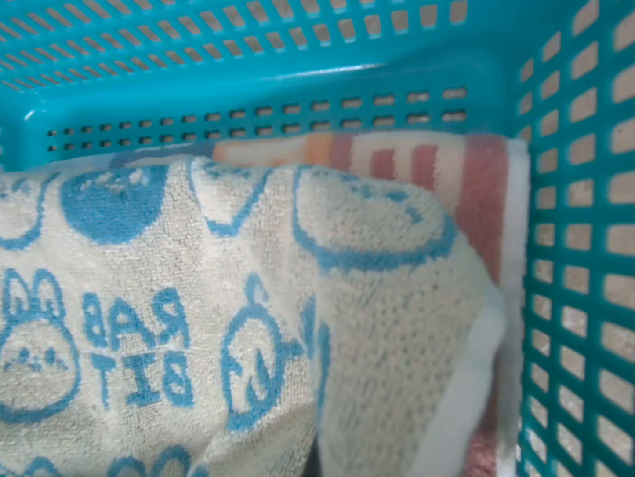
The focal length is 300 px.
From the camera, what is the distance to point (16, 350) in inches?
6.46

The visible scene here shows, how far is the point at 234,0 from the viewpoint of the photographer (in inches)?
4.59

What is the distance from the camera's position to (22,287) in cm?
15.5

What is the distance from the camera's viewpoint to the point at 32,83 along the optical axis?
0.634 feet

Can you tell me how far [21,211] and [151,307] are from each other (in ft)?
0.23

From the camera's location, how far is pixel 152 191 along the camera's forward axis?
0.12 m

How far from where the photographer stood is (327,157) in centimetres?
11.3

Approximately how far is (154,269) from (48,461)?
11.6 cm

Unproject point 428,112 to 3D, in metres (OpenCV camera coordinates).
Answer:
(0.049, -0.052, 0.125)

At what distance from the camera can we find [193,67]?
156 millimetres

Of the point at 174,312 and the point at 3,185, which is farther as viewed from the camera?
the point at 3,185

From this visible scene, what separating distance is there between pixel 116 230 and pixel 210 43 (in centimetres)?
8.6

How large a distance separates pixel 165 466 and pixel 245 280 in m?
0.10

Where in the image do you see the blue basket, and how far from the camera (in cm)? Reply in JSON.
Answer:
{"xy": [256, 74], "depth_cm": 15.2}

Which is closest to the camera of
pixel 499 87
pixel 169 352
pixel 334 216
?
pixel 334 216

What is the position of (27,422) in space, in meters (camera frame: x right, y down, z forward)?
(-0.138, 0.083, 0.163)

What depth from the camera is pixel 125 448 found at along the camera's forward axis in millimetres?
150

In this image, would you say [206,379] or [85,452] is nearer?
[206,379]
